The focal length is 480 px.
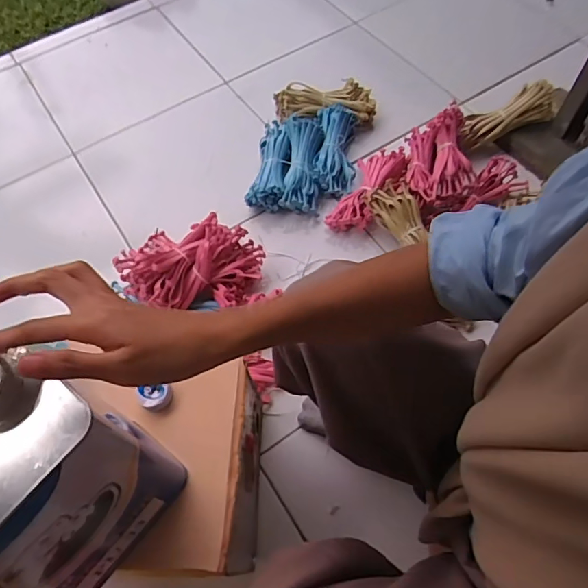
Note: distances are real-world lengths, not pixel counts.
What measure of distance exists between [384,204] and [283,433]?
16.86 inches

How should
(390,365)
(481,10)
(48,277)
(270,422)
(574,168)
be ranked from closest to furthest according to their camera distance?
(574,168) < (48,277) < (390,365) < (270,422) < (481,10)

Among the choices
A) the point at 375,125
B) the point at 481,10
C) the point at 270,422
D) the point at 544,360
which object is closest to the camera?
the point at 544,360

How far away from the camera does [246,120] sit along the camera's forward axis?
1.110 m

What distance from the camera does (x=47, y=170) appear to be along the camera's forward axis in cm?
103.5

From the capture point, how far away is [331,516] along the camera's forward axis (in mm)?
688

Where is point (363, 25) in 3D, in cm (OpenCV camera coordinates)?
(17.2, -66.6, 119.0)

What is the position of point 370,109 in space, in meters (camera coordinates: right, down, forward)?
(0.162, -0.391, 1.018)

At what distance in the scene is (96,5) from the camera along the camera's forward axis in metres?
1.741

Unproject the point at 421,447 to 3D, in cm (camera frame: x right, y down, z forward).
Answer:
(12.1, 14.6, 46.1)

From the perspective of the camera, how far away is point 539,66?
3.469 ft

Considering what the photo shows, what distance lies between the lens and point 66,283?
0.315 meters

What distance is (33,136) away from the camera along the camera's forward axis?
1142 mm

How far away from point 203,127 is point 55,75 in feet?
1.501

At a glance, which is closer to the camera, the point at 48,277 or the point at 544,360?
the point at 544,360

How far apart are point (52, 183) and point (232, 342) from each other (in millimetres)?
913

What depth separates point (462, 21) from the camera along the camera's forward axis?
116.7 centimetres

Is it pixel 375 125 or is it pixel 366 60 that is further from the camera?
pixel 366 60

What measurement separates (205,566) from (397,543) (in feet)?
0.980

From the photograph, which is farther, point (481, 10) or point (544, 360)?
point (481, 10)

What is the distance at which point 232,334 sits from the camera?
316 mm

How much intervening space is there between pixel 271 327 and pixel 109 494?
0.183 metres

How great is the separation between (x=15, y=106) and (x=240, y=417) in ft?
3.342
